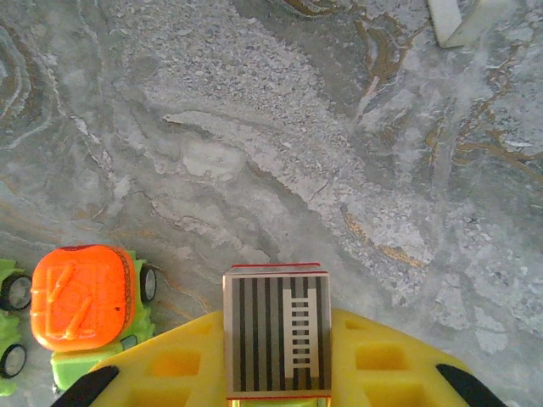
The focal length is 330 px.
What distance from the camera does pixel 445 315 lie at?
12.4 cm

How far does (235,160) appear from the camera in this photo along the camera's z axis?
0.437 feet

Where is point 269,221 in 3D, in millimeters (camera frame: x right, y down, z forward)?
(-1, 7, 129)

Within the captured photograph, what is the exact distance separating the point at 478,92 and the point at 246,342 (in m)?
0.14

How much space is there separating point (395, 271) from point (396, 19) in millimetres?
108

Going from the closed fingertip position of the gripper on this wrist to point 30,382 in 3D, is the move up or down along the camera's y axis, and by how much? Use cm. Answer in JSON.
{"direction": "down", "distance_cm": 3.0}

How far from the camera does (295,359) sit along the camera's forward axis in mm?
77

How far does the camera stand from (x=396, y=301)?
0.12 metres

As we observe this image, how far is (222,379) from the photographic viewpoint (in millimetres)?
61

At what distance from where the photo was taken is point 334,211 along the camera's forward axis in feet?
0.43

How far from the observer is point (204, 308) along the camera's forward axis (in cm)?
12.5

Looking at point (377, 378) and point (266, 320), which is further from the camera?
point (266, 320)

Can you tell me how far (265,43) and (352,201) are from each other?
7.7cm

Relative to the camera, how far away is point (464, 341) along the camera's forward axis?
123 millimetres

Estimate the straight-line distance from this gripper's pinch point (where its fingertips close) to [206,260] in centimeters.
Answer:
4.5

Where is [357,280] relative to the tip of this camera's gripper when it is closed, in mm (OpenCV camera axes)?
(31, -6, 33)

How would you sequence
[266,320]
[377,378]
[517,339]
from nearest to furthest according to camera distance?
[377,378] < [266,320] < [517,339]

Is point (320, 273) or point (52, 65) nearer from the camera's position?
point (320, 273)

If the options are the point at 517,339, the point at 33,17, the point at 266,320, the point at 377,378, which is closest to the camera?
the point at 377,378

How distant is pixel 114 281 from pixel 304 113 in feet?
0.31

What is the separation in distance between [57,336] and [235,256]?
6.1cm

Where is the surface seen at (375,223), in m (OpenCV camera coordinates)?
(0.040, 0.008, 0.129)

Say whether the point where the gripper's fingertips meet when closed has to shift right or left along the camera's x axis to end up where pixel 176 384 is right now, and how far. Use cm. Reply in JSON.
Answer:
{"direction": "left", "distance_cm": 1.8}

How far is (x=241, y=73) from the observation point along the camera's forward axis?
0.456 ft

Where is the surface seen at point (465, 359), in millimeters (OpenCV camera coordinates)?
(72, 58, 122)

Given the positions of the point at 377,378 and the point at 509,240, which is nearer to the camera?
the point at 377,378

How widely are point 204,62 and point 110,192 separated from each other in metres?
0.07
